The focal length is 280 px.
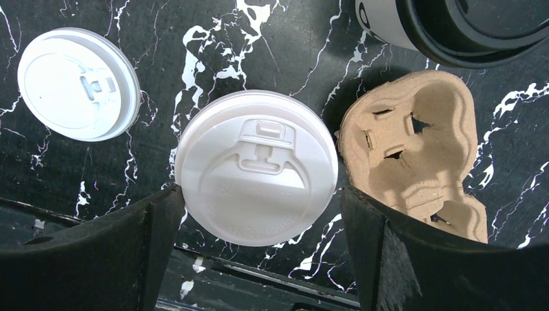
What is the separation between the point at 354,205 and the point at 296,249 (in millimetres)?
204

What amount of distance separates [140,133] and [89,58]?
70 millimetres

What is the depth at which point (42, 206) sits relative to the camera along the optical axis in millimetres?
273

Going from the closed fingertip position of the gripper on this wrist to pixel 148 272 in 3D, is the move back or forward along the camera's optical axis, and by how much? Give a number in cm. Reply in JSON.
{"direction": "back", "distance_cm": 4.1}

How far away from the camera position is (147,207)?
11.0 centimetres

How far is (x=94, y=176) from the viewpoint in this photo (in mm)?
264

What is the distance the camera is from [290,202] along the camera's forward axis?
14.7 centimetres

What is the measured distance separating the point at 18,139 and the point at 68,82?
85 mm

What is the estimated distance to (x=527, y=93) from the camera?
26.0 centimetres

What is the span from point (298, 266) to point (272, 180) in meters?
0.214

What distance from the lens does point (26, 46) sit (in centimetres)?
22.0

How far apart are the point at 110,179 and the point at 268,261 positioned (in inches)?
7.26

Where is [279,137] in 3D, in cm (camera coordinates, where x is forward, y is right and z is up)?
(13.2, 0.2, 1.0)

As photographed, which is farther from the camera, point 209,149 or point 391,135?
point 391,135

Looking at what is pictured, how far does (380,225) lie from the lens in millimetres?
95

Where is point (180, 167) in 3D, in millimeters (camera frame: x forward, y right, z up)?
(139, -47, -5)

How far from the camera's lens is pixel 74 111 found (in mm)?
226

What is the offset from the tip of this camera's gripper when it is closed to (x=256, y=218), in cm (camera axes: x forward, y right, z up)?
(0.1, -0.2, -1.4)

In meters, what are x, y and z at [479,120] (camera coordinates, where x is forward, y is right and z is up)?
(0.267, 0.196, 0.036)

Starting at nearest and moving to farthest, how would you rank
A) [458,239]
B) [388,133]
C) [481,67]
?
1. [458,239]
2. [481,67]
3. [388,133]

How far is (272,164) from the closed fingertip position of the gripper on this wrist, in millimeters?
20

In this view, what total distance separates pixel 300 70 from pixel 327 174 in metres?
0.129

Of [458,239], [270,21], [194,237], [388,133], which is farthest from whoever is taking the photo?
[194,237]

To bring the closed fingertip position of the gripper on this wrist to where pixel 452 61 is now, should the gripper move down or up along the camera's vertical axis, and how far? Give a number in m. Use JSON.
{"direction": "up", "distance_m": 0.065}

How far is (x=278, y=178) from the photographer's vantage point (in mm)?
140

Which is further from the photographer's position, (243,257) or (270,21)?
(243,257)

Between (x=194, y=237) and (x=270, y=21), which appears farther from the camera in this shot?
(x=194, y=237)
